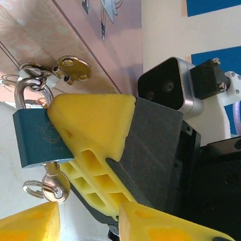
whats the distance to the silver key near [50, 185] from the gripper fingers
2.1 centimetres
The distance from the gripper fingertips to the small blue padlock near [36, 143] is what?
3.7 centimetres
